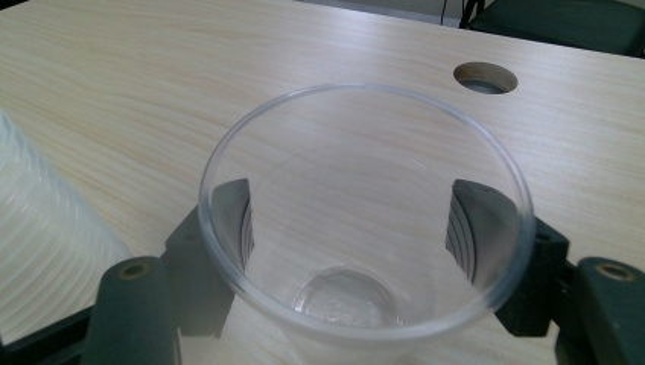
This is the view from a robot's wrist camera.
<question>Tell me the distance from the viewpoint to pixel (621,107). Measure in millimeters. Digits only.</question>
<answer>238</answer>
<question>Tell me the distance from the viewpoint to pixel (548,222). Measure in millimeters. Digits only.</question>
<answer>173</answer>
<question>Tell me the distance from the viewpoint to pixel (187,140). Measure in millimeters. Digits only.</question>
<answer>225</answer>
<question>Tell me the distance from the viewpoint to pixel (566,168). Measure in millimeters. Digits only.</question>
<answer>199</answer>
